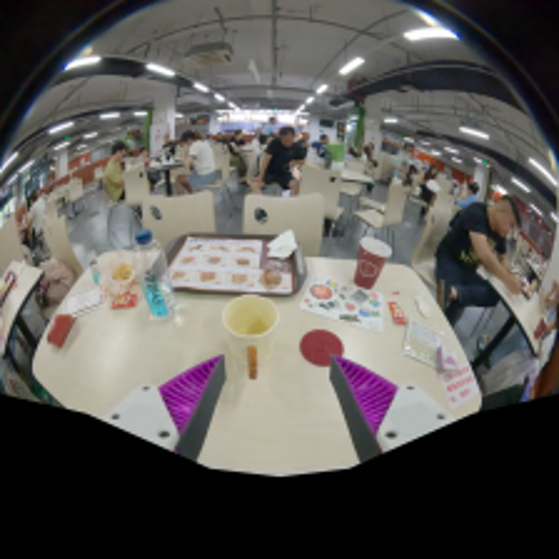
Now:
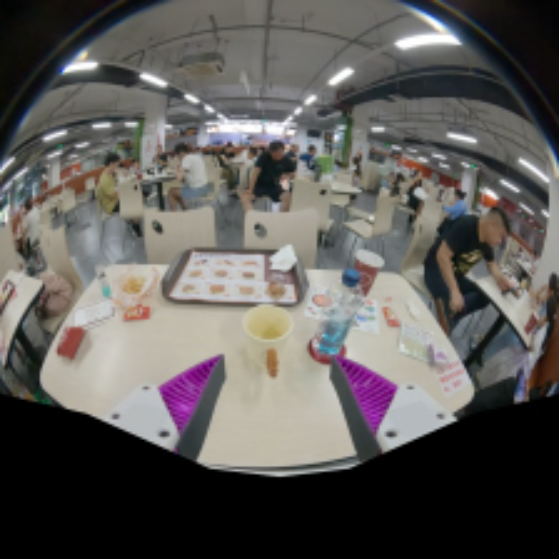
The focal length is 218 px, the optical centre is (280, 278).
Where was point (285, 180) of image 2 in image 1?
[295, 168]
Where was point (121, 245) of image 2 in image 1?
[128, 233]
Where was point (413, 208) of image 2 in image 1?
[425, 200]
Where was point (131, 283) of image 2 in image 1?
[120, 270]
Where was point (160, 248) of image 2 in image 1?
[160, 234]
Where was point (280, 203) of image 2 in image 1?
[290, 190]
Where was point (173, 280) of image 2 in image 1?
[164, 267]
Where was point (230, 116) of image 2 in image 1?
[242, 105]
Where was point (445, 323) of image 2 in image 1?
[454, 318]
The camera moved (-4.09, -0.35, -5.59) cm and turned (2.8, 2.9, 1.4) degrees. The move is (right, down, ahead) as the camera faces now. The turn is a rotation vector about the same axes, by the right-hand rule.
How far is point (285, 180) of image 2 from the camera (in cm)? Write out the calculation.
Same point in image 1: (295, 168)
Lens distortion: too large to triangulate
Estimated depth ≈ 257.2 cm
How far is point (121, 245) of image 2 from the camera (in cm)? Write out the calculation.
Same point in image 1: (128, 233)
Lens distortion: too large to triangulate
Estimated depth ≈ 256.4 cm
